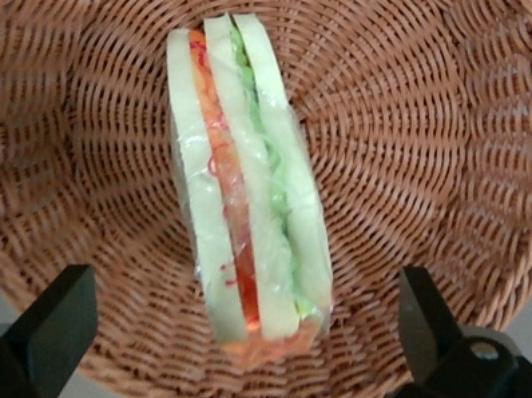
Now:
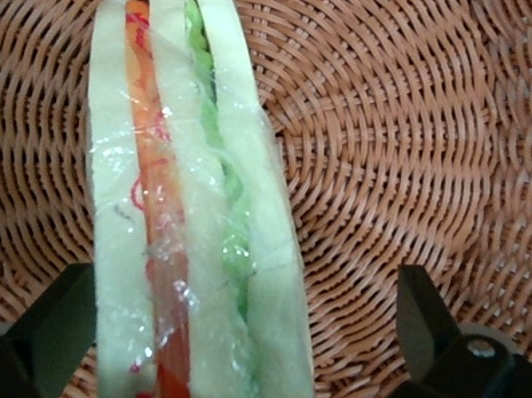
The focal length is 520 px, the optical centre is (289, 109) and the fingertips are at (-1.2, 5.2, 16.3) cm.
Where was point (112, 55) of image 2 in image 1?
[183, 73]
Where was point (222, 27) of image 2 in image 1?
[258, 48]
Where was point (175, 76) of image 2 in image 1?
[229, 86]
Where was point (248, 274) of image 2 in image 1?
[287, 211]
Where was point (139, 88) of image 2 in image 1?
[205, 96]
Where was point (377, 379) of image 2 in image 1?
[385, 302]
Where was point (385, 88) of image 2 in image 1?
[379, 83]
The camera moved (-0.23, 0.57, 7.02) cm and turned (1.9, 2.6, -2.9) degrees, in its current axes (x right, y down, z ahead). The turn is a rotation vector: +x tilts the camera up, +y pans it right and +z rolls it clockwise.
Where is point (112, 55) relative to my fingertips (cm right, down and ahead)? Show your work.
In image 1: (183, 73)
Lens distortion: small
Without the rotation = (183, 73) rotated by (-1.9, -2.6, 2.9) degrees = (160, 84)
Shift in x = 160 - 112 = 48 px
Pixels from centre = 160 - 289 = -129 px
Depth = (focal length * move right - pixels from centre * move ahead) / shift = (520 * (-0.23) - (-129) * 7.02) / 48 = (-119.6 - (-905.58)) / 48 = 785.98 / 48 = 16.4 cm
Right of the camera = (x - centre x) * depth / focal length = (112 - 289) * 16.4 / 520 = -5.6 cm
Down from the camera = (y - centre y) * depth / focal length = (55 - 109) * 16.4 / 520 = -1.7 cm
Offset = (right, down, depth) - fingertips = (-5.6, -1.7, 16.4) - (-1.2, 5.2, 16.3) = (-4.4, -6.9, 0.1) cm
Is that point where the fingertips would close? no
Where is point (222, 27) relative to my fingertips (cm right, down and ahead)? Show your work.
In image 1: (258, 48)
Lens distortion: small
Without the rotation = (258, 48) rotated by (-1.9, -2.6, 2.9) degrees = (237, 63)
Shift in y = 63 - 27 = 36 px
Pixels from centre = 63 - 109 = -46 px
Depth = (focal length * move down - pixels from centre * move ahead) / shift = (520 * 0.57 - (-46) * 7.02) / 36 = (296.4 - (-322.92)) / 36 = 619.32 / 36 = 17.2 cm
Right of the camera = (x - centre x) * depth / focal length = (222 - 289) * 17.2 / 520 = -2.2 cm
Down from the camera = (y - centre y) * depth / focal length = (27 - 109) * 17.2 / 520 = -2.7 cm
Offset = (right, down, depth) - fingertips = (-2.2, -2.7, 17.2) - (-1.2, 5.2, 16.3) = (-1.0, -7.9, 0.9) cm
Is that point where the fingertips would close? no
